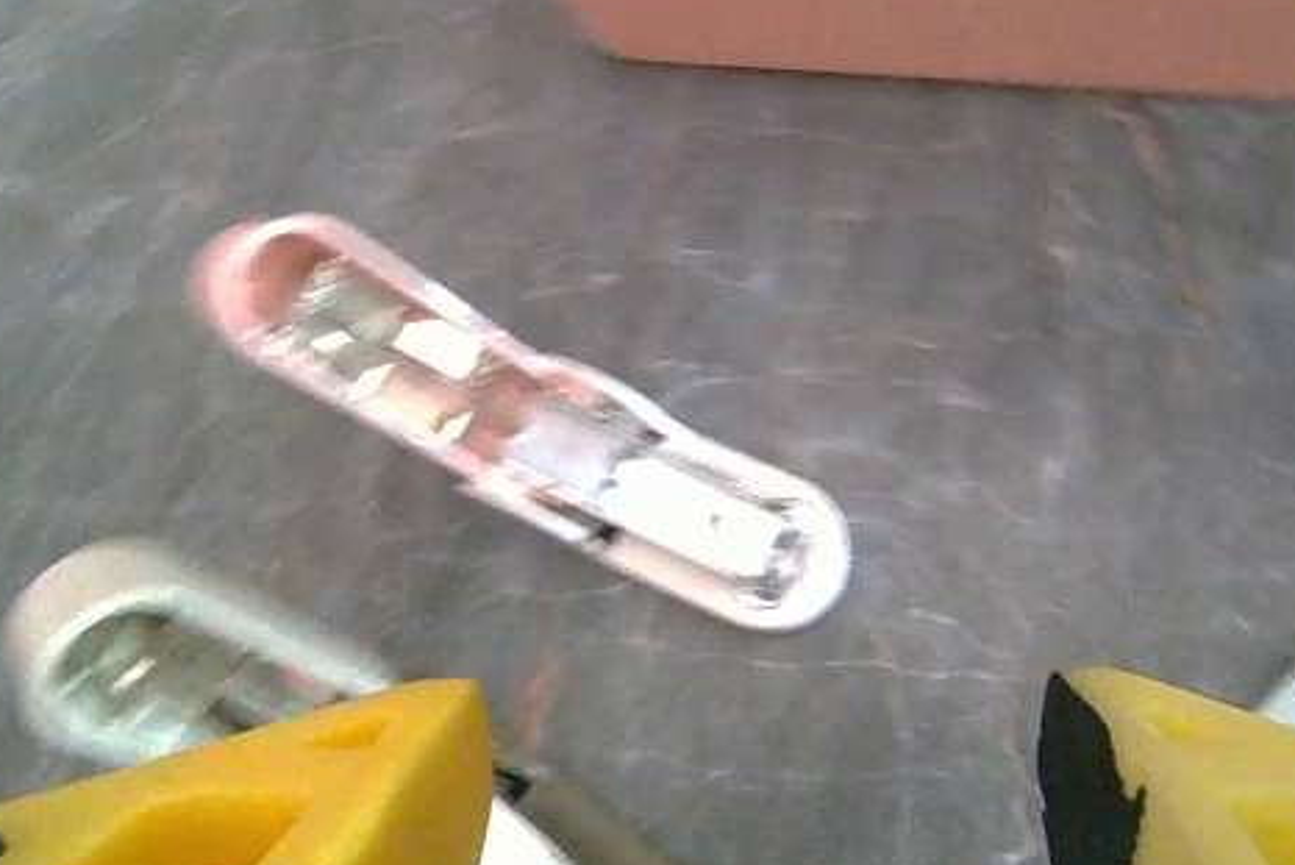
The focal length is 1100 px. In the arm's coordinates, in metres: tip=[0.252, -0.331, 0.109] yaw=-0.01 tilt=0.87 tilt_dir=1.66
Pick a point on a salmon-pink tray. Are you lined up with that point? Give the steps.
Salmon-pink tray: at (982, 18)
Going straight down, the gripper lands at: (835, 764)
Error right in the picture ≈ 0.034 m
Error up in the picture ≈ 0.124 m
Picture right, in the arm's axes = (cos(yaw), sin(yaw)) = (cos(-0.01), sin(-0.01)) = (1.000, -0.010)
Picture up, in the arm's axes = (-sin(yaw), cos(yaw)) = (0.010, 1.000)
Move = error right × picture right + error up × picture up = 0.034 × (1.000, -0.010) + 0.124 × (0.010, 1.000) = (0.035, 0.124) m
New position = tip + move = (0.252, -0.331) + (0.035, 0.124) = (0.287, -0.207) m
Length of the move = √(0.035² + 0.124²) = 0.129 m
Lined up (within 0.02 m)? 0.129 ≥ 0.02, so no
